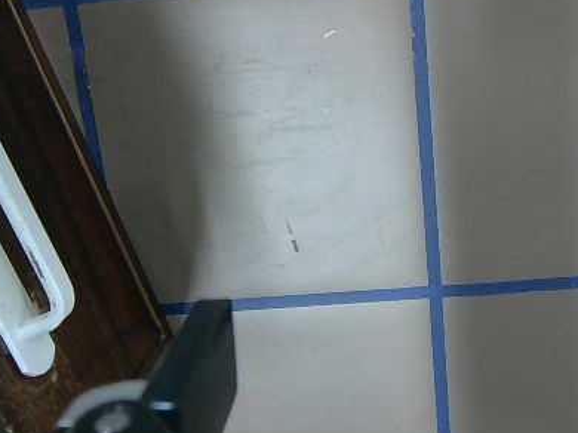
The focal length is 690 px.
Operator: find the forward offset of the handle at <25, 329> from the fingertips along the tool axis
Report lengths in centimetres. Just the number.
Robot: 17.0
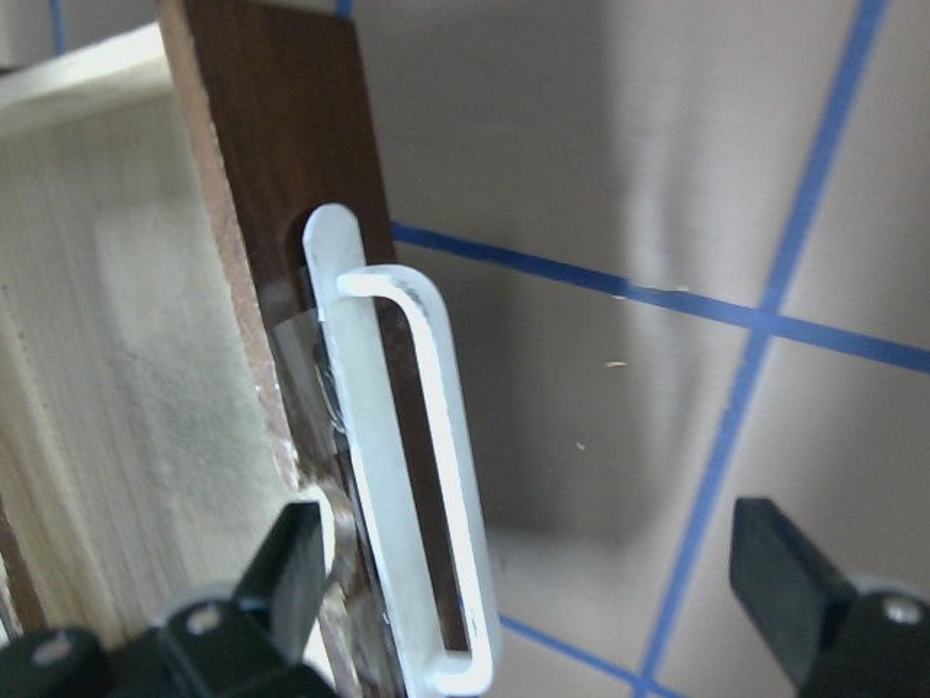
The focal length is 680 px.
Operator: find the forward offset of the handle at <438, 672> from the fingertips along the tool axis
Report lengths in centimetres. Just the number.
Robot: 7.0
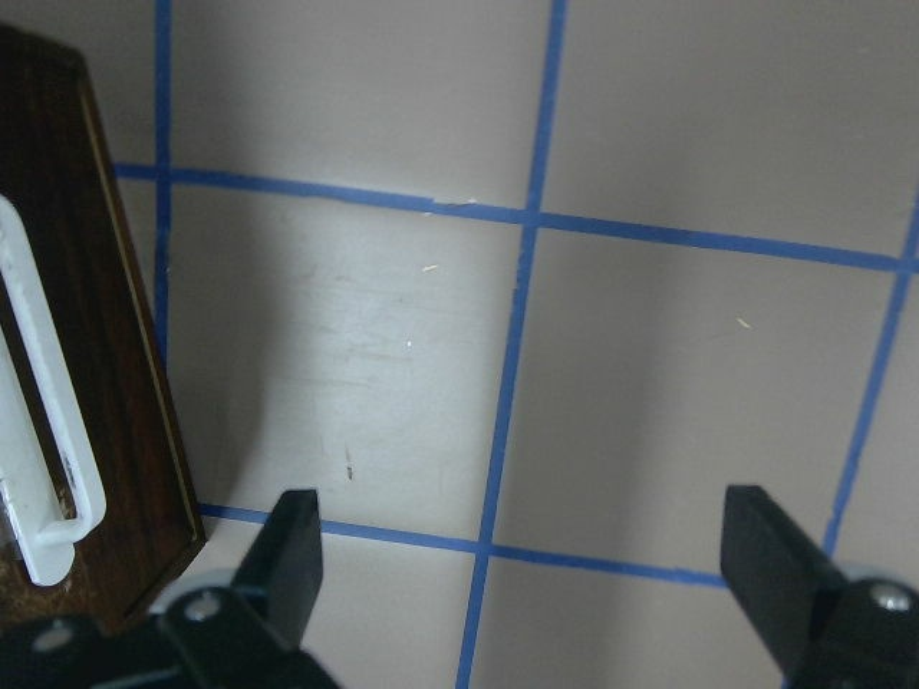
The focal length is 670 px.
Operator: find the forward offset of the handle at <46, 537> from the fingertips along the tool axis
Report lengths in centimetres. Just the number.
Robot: 13.1
